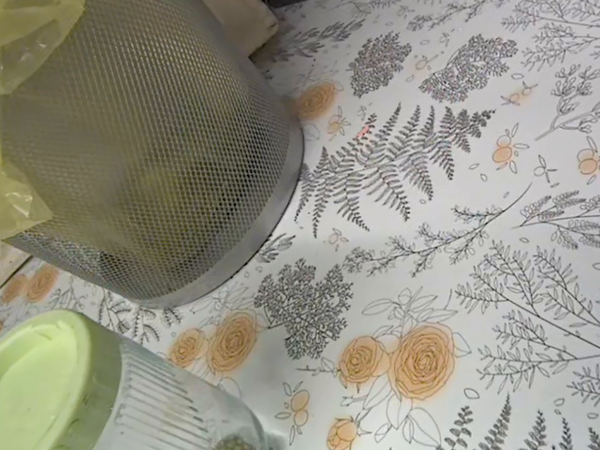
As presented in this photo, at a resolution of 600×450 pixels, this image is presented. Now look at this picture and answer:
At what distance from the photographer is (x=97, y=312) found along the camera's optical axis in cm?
55.4

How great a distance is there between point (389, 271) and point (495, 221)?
0.073 metres

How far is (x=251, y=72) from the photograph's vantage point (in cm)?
47.2

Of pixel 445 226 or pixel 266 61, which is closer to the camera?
pixel 445 226

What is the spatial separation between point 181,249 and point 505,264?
0.218 m

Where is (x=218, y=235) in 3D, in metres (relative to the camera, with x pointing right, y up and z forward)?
(-0.050, -0.006, 0.453)

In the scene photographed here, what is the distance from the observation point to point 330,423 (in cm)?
36.2

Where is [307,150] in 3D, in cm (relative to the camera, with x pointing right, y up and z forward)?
(1.0, 5.5, 49.9)

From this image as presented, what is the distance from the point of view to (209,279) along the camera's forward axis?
0.472 metres

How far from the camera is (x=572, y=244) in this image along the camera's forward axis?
0.320 meters

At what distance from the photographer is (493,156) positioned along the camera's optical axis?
0.382m

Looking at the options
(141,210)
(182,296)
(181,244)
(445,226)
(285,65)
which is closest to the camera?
(445,226)

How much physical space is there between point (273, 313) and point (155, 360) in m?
0.130

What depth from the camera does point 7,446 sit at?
288 mm

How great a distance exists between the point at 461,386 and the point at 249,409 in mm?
119

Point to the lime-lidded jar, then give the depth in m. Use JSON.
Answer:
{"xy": [102, 443], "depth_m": 0.275}

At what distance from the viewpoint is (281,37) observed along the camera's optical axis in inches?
24.02

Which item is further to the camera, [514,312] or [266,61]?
[266,61]
